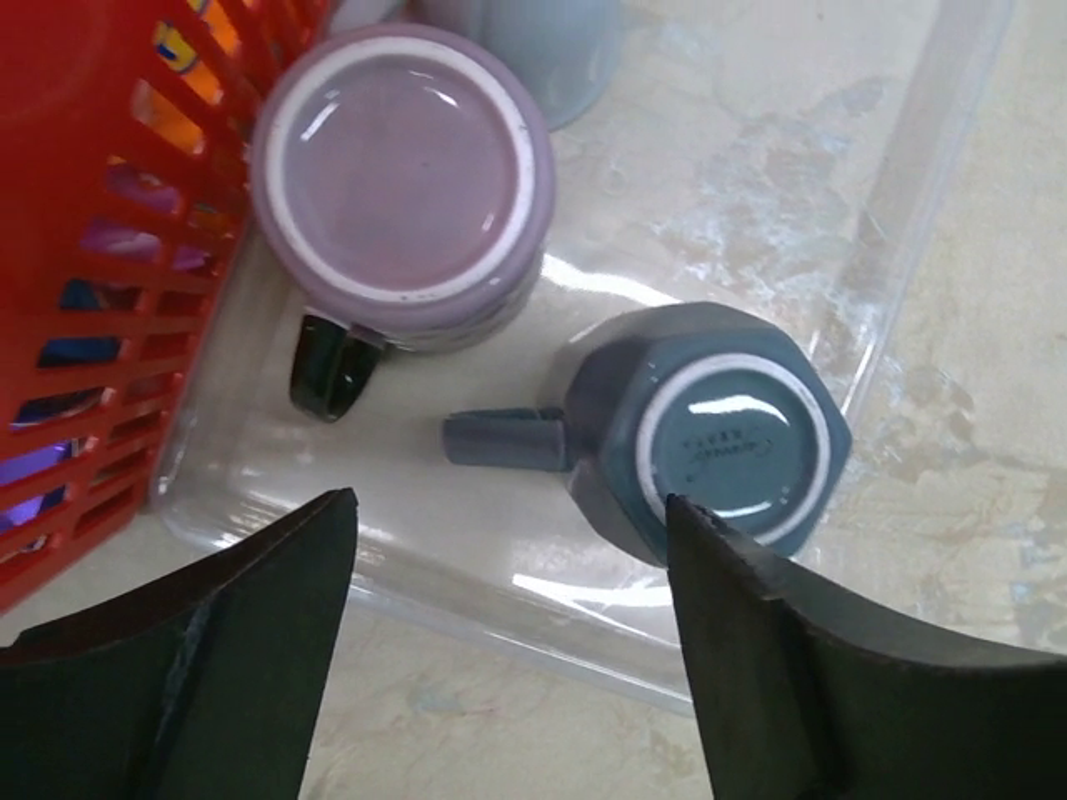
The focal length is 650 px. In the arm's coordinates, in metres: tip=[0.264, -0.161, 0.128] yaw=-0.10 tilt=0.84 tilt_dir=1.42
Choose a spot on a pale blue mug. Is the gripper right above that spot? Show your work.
Pale blue mug: pixel (534, 44)
Going straight down, the gripper lands at: (502, 465)
Gap right in the image ≈ 0.008 m
Gap up in the image ≈ 0.138 m
Image right, in the arm's axes = (cos(yaw), sin(yaw)) = (cos(-0.10), sin(-0.10)) = (0.995, -0.100)
Image up, in the arm's axes = (-sin(yaw), cos(yaw)) = (0.100, 0.995)
Move = gap right × image right + gap up × image up = 0.008 × (0.995, -0.100) + 0.138 × (0.100, 0.995) = (0.022, 0.137) m
Goal = tip + move = (0.264, -0.161) + (0.022, 0.137) = (0.286, -0.024) m
Length of the move = √(0.022² + 0.137²) = 0.139 m
Lined up (within 0.02 m)? 0.139 ≥ 0.02, so no
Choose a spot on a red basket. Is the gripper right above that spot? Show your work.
Red basket: pixel (99, 334)
Going straight down, the gripper lands at: (502, 465)
Gap right in the image ≈ -0.104 m
Gap up in the image ≈ 0.042 m
Image right, in the arm's axes = (cos(yaw), sin(yaw)) = (cos(-0.10), sin(-0.10)) = (0.995, -0.100)
Image up, in the arm's axes = (-sin(yaw), cos(yaw)) = (0.100, 0.995)
Move = gap right × image right + gap up × image up = -0.104 × (0.995, -0.100) + 0.042 × (0.100, 0.995) = (-0.099, 0.052) m
Goal = tip + move = (0.264, -0.161) + (-0.099, 0.052) = (0.165, -0.109) m
Length of the move = √((-0.099)² + 0.052²) = 0.112 m
Lined up (within 0.02 m)? 0.112 ≥ 0.02, so no
